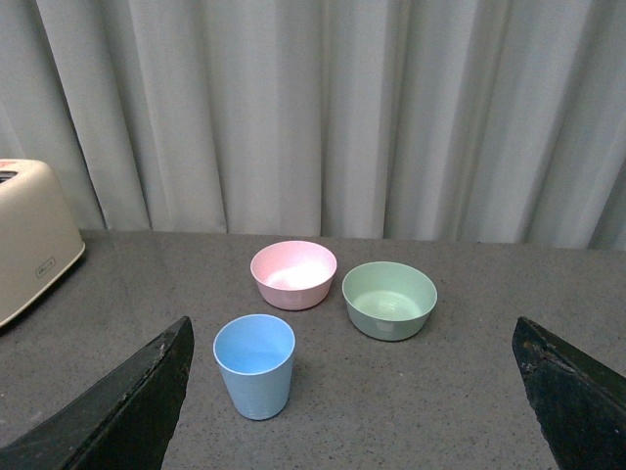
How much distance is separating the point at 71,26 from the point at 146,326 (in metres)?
0.413

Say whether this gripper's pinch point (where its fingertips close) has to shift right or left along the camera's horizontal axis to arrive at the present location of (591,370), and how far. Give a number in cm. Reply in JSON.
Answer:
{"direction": "right", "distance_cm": 4.8}

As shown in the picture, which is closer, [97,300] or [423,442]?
[423,442]

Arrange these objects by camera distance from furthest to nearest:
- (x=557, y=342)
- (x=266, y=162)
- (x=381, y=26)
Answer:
(x=266, y=162)
(x=381, y=26)
(x=557, y=342)

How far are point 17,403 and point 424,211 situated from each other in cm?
62.1

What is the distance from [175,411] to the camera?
0.089 m

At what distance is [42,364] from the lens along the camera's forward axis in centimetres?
44.9

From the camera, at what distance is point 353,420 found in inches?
15.18

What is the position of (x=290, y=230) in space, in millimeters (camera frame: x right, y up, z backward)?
(-42, 16, -695)

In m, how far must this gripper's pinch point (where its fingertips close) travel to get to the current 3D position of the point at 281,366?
0.266

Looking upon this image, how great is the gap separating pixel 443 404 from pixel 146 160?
0.574m

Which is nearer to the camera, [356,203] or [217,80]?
[217,80]

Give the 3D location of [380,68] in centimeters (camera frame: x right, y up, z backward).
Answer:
(9.4, 24.3, -55.0)

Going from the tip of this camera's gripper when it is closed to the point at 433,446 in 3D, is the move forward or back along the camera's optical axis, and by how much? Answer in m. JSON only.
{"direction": "forward", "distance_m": 0.261}

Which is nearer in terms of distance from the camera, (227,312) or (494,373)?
(494,373)

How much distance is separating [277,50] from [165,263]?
0.364 meters

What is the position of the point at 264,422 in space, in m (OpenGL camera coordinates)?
(-0.049, -0.181, -0.384)

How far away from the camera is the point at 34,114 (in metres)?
0.595

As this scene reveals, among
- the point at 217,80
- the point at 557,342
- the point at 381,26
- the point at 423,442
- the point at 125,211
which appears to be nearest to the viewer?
the point at 557,342

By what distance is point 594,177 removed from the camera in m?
0.613

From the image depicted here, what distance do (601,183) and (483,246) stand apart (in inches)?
7.85

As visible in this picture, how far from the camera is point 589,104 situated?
58.4 centimetres

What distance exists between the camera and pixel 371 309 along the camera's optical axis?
522 millimetres

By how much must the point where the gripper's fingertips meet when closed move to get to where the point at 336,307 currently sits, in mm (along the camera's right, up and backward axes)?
(24, -70, -429)

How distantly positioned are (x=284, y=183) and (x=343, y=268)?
17.1cm

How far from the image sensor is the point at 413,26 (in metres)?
0.556

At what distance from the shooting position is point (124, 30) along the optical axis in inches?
21.69
